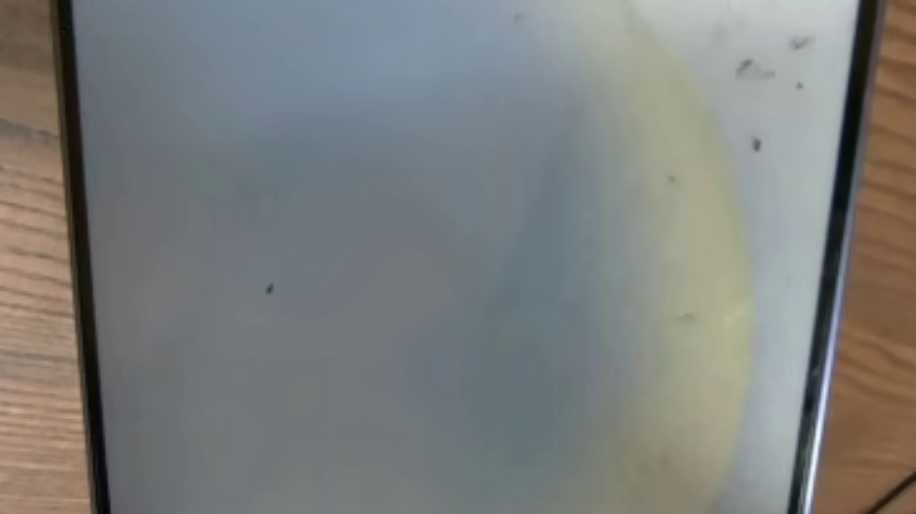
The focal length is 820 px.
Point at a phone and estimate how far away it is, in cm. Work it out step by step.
Pixel: (463, 99)
Edges: (81, 325), (834, 325)
Size in pixels = 834 - 81 = 753 px
Actual size ≈ 7.5 cm
Depth = focal length · actual size / size in pixels = 820 · 7.5 / 753 = 8.2 cm
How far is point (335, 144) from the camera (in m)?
0.075
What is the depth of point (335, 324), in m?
0.081
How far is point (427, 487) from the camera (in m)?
0.086
